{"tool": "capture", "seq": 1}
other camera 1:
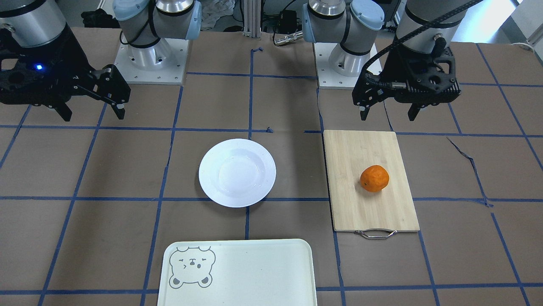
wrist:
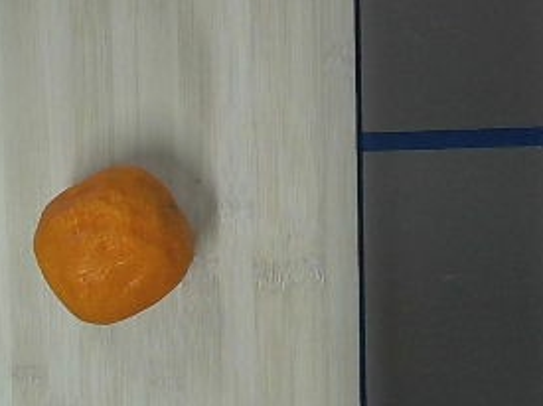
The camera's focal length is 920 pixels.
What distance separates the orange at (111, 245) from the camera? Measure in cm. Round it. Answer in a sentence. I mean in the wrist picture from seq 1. From the lens, the orange at (111, 245) is about 42 cm away.
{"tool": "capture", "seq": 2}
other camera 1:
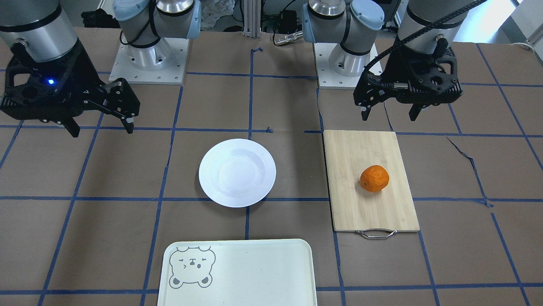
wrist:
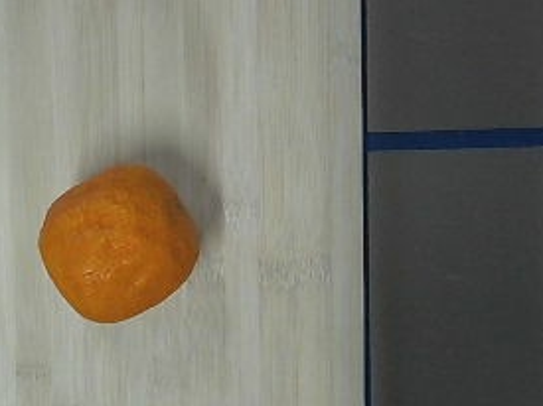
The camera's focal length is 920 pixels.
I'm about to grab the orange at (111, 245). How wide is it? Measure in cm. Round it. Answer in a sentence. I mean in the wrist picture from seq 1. Measured across, the orange at (111, 245) comes to 7 cm.
